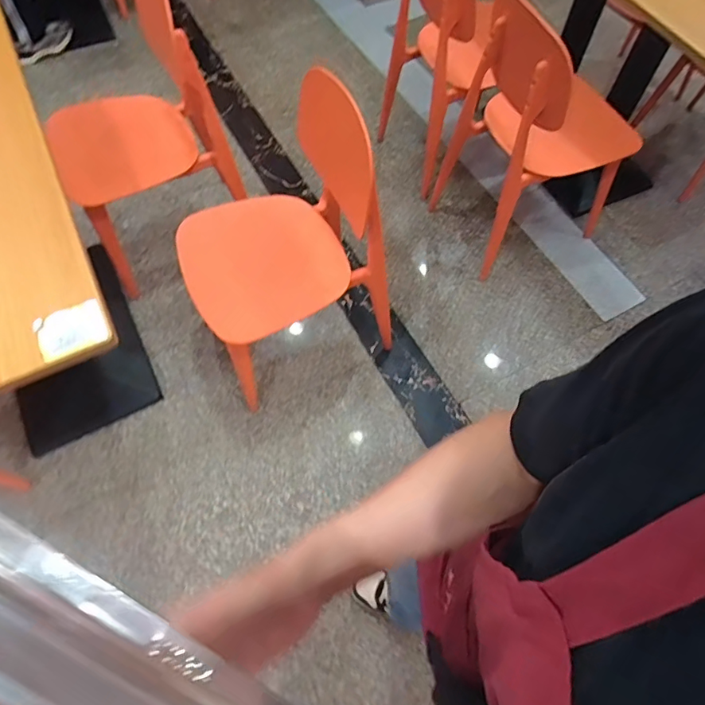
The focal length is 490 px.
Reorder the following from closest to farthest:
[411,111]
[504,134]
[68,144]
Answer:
[68,144], [504,134], [411,111]

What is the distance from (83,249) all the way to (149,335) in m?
0.826

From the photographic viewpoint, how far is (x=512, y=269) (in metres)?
1.780

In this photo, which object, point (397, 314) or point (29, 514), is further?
point (397, 314)

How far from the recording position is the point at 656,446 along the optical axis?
0.648ft

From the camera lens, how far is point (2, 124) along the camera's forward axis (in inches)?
39.80

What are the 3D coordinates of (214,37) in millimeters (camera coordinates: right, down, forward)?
(-650, -1485, 2304)

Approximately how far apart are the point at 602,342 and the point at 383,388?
79.4cm

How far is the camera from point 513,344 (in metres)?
1.659

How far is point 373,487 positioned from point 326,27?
218.9cm

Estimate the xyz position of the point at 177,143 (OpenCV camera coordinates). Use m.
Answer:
(-0.516, -0.616, 1.447)

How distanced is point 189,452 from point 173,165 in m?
0.847

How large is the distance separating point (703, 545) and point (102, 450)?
62.40 inches

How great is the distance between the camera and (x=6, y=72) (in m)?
1.078

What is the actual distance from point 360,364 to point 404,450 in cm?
31.0

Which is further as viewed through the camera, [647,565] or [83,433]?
[83,433]

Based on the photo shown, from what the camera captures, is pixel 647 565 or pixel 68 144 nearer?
pixel 647 565

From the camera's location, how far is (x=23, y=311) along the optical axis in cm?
81.9

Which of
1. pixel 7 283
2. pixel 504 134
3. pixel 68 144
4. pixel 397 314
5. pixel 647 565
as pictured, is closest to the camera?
pixel 647 565

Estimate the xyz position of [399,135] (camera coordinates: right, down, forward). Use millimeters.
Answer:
(207, -941, 2093)

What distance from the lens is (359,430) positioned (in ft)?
4.937

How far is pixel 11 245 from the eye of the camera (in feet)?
2.890

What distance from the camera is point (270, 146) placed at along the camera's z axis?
202.5 centimetres
